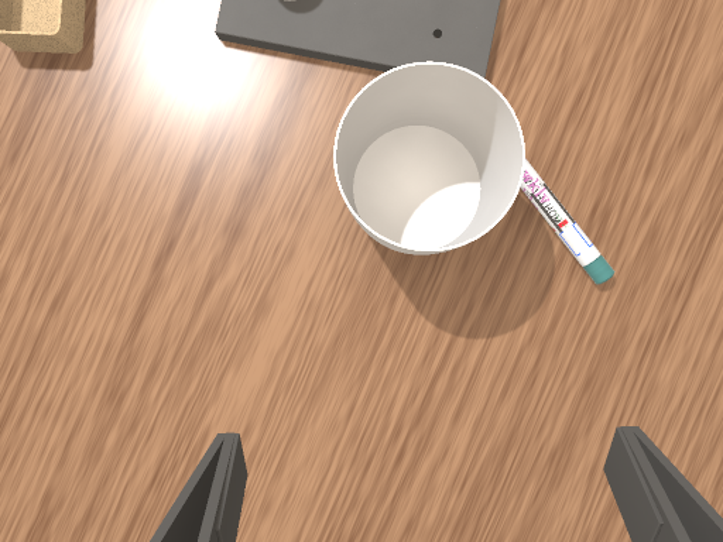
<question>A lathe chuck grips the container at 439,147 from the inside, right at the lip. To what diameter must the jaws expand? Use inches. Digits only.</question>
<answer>3.5</answer>
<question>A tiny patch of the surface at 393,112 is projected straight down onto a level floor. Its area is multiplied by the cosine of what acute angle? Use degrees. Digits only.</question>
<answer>86</answer>
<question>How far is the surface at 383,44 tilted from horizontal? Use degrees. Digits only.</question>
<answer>0</answer>
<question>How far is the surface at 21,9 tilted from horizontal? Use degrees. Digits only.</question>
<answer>0</answer>
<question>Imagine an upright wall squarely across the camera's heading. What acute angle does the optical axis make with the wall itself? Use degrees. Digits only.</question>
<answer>3</answer>
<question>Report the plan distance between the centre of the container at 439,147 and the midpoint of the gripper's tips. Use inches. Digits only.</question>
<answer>3.7</answer>
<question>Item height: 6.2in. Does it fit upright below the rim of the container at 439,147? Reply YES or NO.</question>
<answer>NO.</answer>
